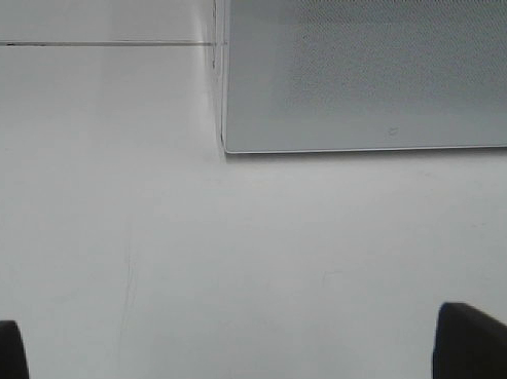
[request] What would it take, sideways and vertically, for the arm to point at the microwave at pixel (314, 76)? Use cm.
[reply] 7.9 right and 3.4 up
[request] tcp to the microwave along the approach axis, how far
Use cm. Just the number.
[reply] 37.8
